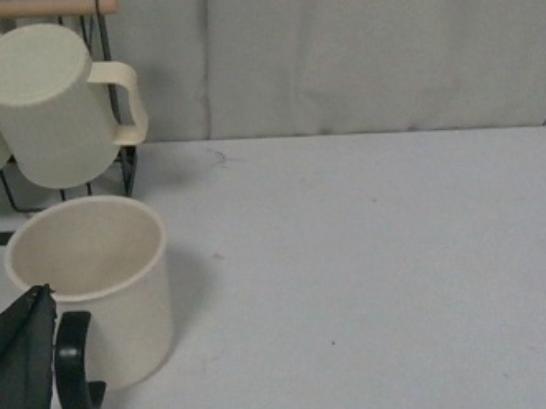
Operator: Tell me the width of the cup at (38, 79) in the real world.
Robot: 94 millimetres
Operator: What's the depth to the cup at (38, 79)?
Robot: 426 millimetres
